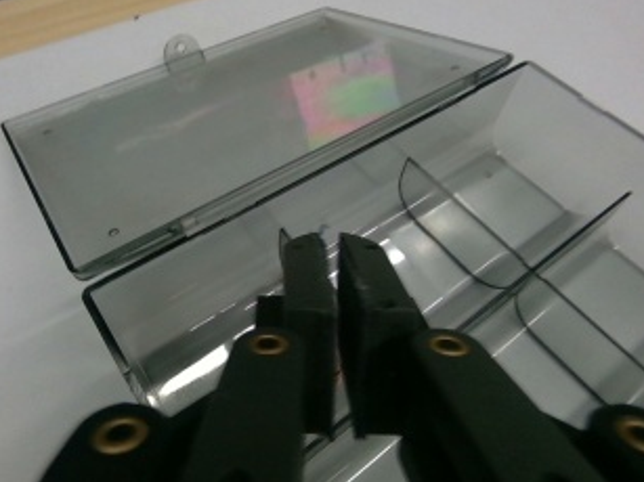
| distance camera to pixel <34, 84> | 21.8 cm |
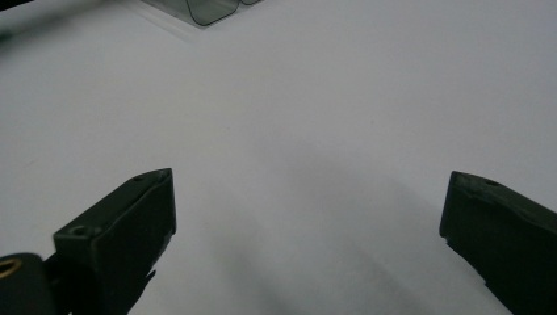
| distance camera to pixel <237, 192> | 15.7 cm |
